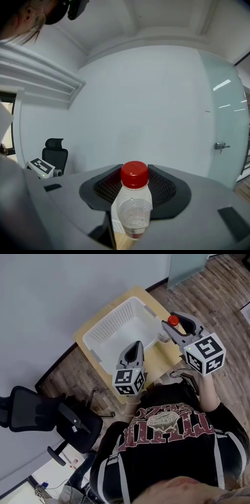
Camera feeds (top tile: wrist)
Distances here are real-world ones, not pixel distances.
Kindly provide the distance between the point at column 98, row 148 and the point at column 179, row 97. 124.9cm
Depth estimate for the point at column 82, row 67, please. 121.4cm
What is the distance between the camera and the point at column 142, row 137? 83.4cm
If I'm looking through this camera, how far away is the point at column 179, row 97? 67.6cm
From where this photo was taken, how far away is the point at column 176, row 140? 69.4cm
